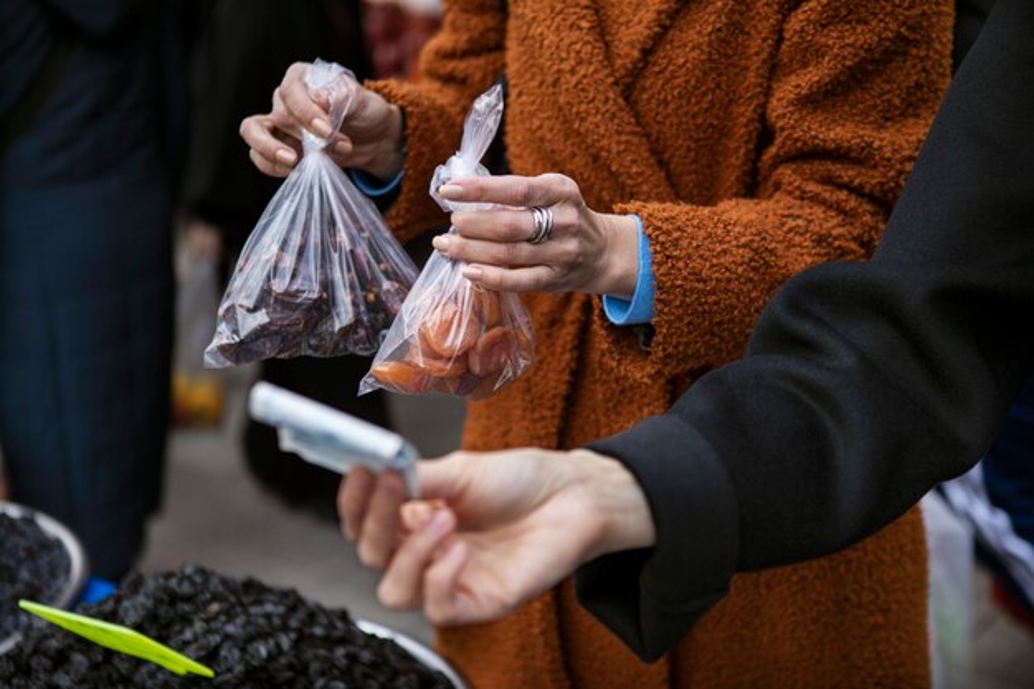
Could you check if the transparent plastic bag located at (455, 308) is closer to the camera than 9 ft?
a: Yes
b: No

a

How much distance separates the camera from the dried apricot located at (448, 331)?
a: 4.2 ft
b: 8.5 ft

a

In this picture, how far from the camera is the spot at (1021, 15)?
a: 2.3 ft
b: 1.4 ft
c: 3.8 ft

c

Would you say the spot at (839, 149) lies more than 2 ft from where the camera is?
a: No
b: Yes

b

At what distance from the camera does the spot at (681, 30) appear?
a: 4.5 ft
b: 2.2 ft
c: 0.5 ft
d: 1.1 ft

a

